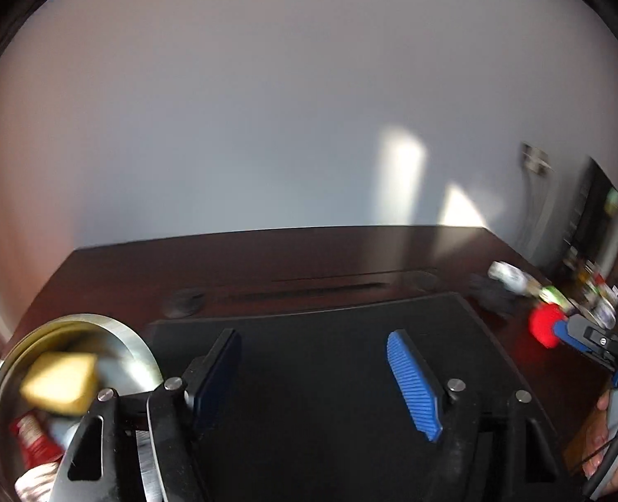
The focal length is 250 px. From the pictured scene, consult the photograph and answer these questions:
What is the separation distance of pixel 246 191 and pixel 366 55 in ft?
1.235

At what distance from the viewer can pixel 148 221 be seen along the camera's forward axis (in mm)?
475

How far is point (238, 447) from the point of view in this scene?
170mm

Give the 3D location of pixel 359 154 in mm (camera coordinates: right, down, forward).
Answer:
(104, -203, 493)

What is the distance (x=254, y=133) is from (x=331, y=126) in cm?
15.0

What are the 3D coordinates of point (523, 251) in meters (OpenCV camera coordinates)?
(0.889, -0.014, 0.771)

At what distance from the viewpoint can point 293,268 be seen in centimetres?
42.4

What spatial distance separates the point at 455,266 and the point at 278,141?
1.402ft

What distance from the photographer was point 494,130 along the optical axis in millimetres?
501

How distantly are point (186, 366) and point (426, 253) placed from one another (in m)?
0.476

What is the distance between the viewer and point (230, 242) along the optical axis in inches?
19.51

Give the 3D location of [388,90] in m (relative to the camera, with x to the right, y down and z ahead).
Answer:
(0.162, -0.335, 0.429)

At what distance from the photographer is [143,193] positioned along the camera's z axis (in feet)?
1.449

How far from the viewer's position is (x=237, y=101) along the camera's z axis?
39.7cm

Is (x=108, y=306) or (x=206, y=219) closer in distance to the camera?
(x=108, y=306)

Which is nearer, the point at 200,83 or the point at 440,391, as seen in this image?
the point at 440,391

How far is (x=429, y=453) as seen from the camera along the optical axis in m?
0.159

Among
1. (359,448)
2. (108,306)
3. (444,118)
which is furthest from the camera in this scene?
(444,118)

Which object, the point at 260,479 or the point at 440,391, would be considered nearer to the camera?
the point at 440,391

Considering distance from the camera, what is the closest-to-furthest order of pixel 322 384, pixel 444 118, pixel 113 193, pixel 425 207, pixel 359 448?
pixel 359 448, pixel 322 384, pixel 113 193, pixel 444 118, pixel 425 207

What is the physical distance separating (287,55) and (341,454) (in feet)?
1.910

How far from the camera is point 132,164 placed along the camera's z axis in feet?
1.325

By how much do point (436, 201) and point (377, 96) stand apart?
0.303 m
